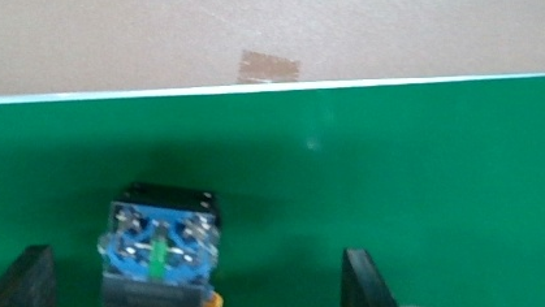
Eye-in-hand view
I need to move sideways to line up with the button at 158,243, and the move is 1.3cm left.
Seen from the wrist camera, the button at 158,243 sits off the gripper axis vertically, at 1.1cm up.
